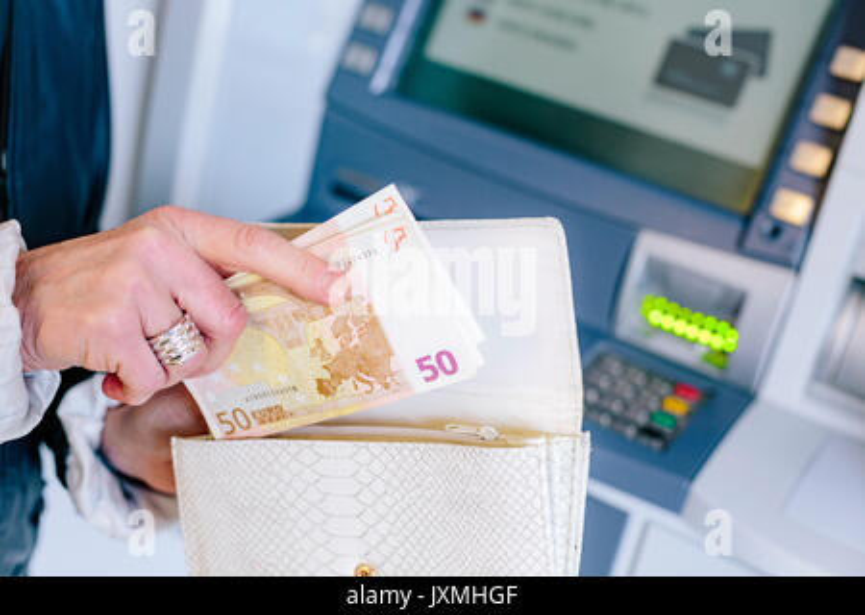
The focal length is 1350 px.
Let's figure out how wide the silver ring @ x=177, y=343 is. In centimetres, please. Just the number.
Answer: 2.1
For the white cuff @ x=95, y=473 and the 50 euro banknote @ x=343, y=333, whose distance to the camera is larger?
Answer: white cuff
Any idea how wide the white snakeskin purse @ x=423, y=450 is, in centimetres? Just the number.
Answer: 20.1
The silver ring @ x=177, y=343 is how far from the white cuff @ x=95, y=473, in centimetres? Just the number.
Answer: 16.4
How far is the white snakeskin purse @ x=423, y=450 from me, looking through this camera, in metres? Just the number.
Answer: 0.603
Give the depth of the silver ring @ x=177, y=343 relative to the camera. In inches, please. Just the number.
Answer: 22.8
